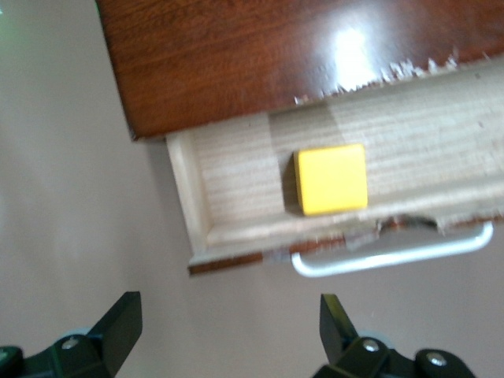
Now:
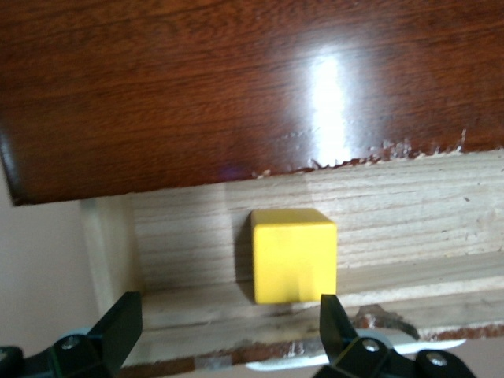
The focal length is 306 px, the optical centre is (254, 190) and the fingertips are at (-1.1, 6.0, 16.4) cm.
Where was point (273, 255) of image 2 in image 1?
[314, 175]
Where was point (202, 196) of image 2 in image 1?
[253, 142]
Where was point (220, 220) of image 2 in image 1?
[268, 162]
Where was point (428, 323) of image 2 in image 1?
[446, 213]
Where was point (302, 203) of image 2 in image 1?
[335, 141]
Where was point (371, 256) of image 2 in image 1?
[398, 182]
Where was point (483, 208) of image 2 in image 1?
[497, 131]
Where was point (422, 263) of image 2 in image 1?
[444, 183]
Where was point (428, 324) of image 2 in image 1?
[445, 214]
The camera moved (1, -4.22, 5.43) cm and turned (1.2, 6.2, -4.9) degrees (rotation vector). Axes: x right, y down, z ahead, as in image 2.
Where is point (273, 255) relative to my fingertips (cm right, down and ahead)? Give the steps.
In image 1: (314, 175)
Lens distortion: small
With the camera's turn undone = (314, 175) rotated by (-1.2, -6.2, 4.9) degrees = (281, 185)
Disparity in y = 185 − 255 = -70 px
Pixels from centre = 185 − 190 = -5 px
Depth = (focal length × move down − pixels from centre × move ahead) / disparity = (306 × (-4.22) − (-5) × 5.43) / (-70) = (-1291.32 − (-27.15)) / (-70) = -1264.17 / (-70) = 18.1 cm
Right of the camera = (x − centre x) × depth / focal length = (273 − 254) × 18.1 / 306 = 1.1 cm
Down from the camera = (y − centre y) × depth / focal length = (255 − 190) × 18.1 / 306 = 3.8 cm
From the fingertips = (right, down, depth) − fingertips = (1.1, 3.8, 18.1) − (-1.1, 6.0, 16.4) = (2.2, -2.2, 1.7) cm
If I closed now, would that point be between the fingertips? no
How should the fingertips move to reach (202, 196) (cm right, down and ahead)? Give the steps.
In image 1: (253, 142)
Lens distortion: small
With the camera's turn undone = (253, 142) rotated by (-1.2, -6.2, 4.9) degrees = (224, 147)
Disparity in y = 147 − 196 = -49 px
Pixels from centre = 147 − 190 = -43 px
Depth = (focal length × move down − pixels from centre × move ahead) / disparity = (306 × (-4.22) − (-43) × 5.43) / (-49) = (-1291.32 − (-233.49)) / (-49) = -1057.83 / (-49) = 21.6 cm
Right of the camera = (x − centre x) × depth / focal length = (202 − 254) × 21.6 / 306 = -3.7 cm
Down from the camera = (y − centre y) × depth / focal length = (196 − 190) × 21.6 / 306 = 0.4 cm
From the fingertips = (right, down, depth) − fingertips = (-3.7, 0.4, 21.6) − (-1.1, 6.0, 16.4) = (-2.6, -5.6, 5.2) cm
If I closed now, would that point be between the fingertips? no
